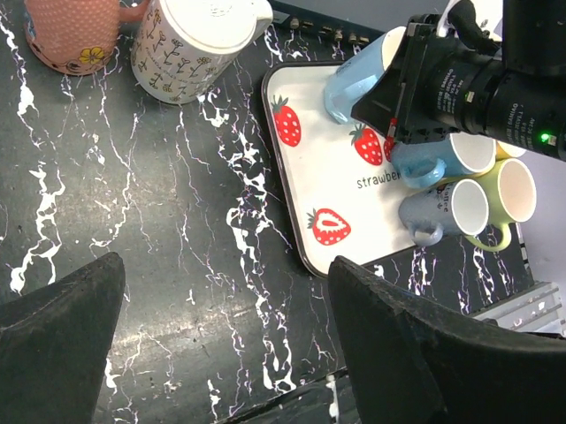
Does the floral mug @ [70, 26] fall short of being as far from the camera as the blue mug @ [460, 156]? Return JSON.
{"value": "yes"}
Suppose the photo is turned upside down. Does the blue mug @ [460, 156] end up nearer the bottom than the floral mug @ [70, 26]? Return JSON.
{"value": "no"}
With x increasing rightward in the image, would sorting the list [the blue mug @ [460, 156], the floral mug @ [70, 26]] by ascending x leave it unchanged? Return JSON.
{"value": "no"}
From the camera's viewpoint, on which side of the floral mug @ [70, 26] is the blue mug @ [460, 156] located: right or left? Return JSON.
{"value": "right"}
